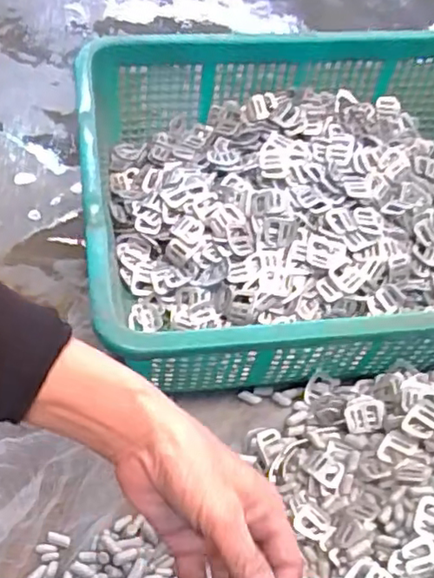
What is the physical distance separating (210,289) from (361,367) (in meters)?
0.16

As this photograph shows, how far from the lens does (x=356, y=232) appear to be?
62.8cm

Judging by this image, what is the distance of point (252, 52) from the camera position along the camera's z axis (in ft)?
2.33

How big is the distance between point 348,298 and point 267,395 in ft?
0.41

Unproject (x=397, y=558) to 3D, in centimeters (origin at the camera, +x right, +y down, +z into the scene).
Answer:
(13.4, 20.1, 42.6)

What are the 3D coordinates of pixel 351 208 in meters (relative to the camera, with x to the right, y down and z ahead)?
(0.133, -0.072, 0.642)

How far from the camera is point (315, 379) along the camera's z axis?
1.845ft

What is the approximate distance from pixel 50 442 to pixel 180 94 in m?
0.42

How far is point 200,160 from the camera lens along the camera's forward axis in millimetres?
683

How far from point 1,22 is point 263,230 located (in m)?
0.54

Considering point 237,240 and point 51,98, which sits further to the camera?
point 51,98

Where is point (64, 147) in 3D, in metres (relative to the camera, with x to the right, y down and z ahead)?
(-0.181, -0.158, 0.748)

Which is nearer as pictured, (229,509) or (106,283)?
(229,509)

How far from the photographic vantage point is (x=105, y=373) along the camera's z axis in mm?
314

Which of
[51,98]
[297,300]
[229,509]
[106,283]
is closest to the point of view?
[229,509]

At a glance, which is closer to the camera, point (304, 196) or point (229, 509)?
point (229, 509)

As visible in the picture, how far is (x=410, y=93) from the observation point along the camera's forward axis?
80.8 cm

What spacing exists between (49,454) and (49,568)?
0.09m

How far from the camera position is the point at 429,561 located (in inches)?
16.62

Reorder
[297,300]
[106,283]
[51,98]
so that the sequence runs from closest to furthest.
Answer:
[106,283] → [297,300] → [51,98]

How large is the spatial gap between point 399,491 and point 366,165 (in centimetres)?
35.3

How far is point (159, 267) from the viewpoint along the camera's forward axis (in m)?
0.61

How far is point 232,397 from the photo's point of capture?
56.3 cm
